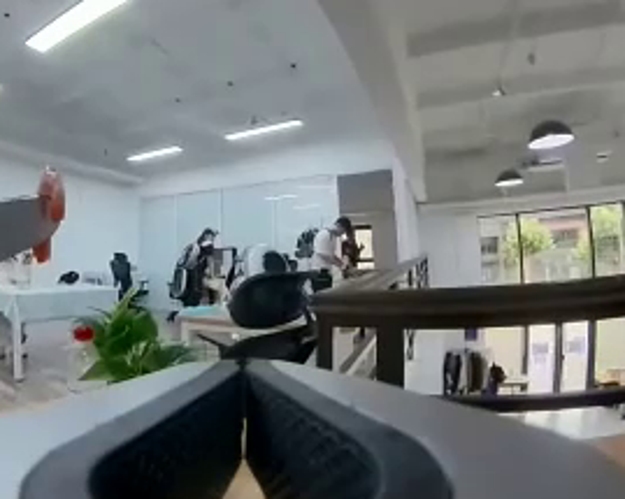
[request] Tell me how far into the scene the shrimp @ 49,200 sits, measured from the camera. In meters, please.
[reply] 0.142 m or so.
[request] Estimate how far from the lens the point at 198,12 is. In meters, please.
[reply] 3.090 m, roughly.
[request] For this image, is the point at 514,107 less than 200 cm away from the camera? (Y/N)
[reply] N
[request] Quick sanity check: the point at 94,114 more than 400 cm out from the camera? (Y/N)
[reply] Y
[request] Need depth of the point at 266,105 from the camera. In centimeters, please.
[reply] 568.7 cm or so.
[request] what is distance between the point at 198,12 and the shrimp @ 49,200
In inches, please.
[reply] 158.0 in
